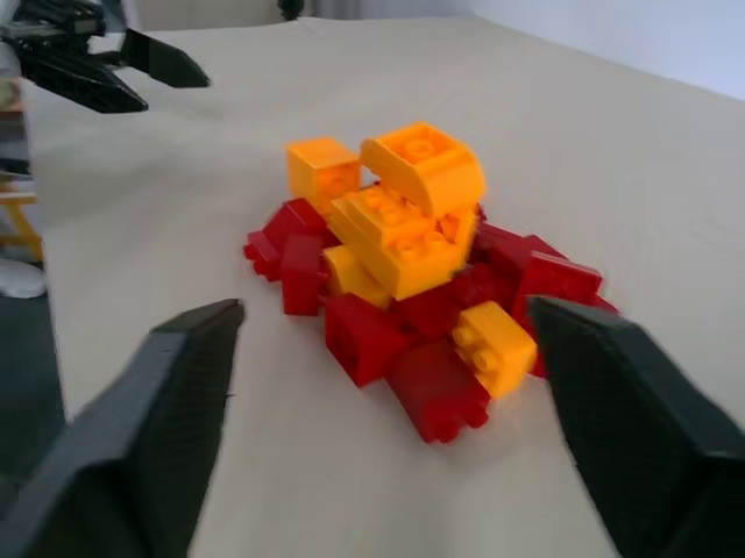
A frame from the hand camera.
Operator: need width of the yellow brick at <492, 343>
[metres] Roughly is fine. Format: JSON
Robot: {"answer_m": 0.03}
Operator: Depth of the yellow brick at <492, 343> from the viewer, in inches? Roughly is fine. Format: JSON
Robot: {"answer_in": 8}
